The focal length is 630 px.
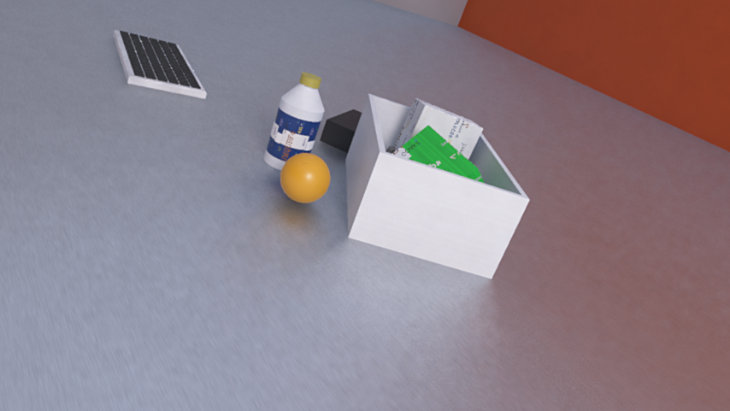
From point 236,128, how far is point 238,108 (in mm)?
111

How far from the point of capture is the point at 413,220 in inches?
31.17

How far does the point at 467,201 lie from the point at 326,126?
0.400 meters

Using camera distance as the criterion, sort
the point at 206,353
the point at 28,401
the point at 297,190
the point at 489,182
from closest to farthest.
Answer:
the point at 28,401
the point at 206,353
the point at 297,190
the point at 489,182

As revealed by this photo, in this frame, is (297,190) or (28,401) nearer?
(28,401)

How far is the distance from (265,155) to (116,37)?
514 mm

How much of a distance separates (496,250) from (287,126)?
1.122 ft

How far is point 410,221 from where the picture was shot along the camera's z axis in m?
0.792

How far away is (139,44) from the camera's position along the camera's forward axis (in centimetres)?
122.3

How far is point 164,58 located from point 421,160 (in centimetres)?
59.3

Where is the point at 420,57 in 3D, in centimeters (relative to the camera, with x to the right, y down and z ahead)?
(22.5, -60.3, 255.6)

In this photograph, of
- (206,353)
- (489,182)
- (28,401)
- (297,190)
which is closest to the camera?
(28,401)

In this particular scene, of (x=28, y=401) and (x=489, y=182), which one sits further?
(x=489, y=182)

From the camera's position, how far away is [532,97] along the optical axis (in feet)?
8.590

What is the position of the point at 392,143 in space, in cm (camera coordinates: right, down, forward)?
(4.7, -10.5, 105.6)

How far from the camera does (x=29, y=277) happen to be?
52.2cm

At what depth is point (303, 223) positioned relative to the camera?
0.791 metres

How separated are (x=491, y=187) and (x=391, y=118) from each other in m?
0.309

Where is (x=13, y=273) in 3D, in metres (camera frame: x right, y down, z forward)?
(-0.291, 0.056, 0.520)

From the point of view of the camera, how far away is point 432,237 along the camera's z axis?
0.802 m

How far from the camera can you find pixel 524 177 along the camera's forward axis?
1.374m

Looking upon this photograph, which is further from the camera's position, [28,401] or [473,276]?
[473,276]

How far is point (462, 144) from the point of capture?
988mm
